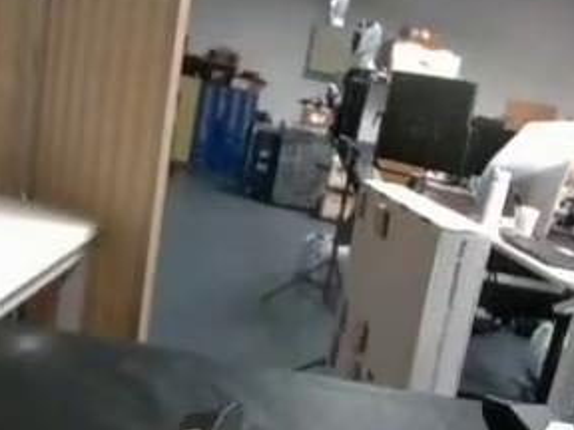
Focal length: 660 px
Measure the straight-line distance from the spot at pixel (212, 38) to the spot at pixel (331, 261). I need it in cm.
I'd say 333 centimeters.
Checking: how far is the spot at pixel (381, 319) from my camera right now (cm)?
Around 156 centimeters.
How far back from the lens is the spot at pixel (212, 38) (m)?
It's roughly 6.41 meters from the lens.
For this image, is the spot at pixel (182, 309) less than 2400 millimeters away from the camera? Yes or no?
No.
